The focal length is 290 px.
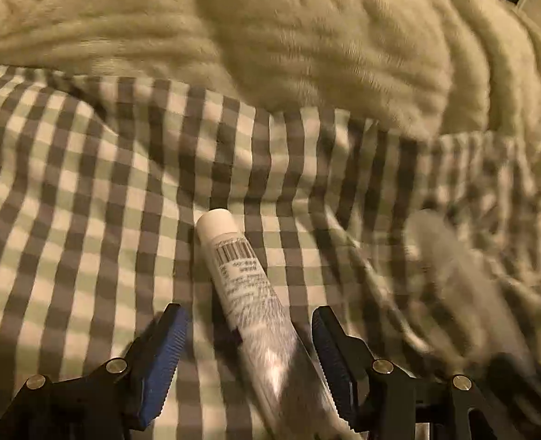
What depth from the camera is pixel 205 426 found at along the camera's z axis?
0.085 meters

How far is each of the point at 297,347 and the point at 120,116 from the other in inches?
5.26

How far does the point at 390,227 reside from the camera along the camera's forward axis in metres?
0.162

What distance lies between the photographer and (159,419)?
0.077m

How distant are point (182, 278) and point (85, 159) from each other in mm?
75

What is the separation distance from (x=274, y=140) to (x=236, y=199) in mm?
36

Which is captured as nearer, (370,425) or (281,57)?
(370,425)

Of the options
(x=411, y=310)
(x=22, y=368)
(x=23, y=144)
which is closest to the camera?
(x=22, y=368)

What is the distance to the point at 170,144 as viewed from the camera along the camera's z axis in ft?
0.431

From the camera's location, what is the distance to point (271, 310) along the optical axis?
4.19 inches

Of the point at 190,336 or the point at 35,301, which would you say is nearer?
the point at 35,301

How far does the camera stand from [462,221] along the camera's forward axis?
0.143 metres

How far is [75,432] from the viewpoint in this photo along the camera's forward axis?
5.1 cm

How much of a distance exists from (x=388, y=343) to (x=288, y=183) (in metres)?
0.096

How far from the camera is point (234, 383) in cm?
10.0

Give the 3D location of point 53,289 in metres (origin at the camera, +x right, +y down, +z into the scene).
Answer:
(-0.081, 0.025, 0.083)

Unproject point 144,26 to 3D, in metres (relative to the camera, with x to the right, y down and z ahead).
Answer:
(-0.061, -0.100, 0.111)

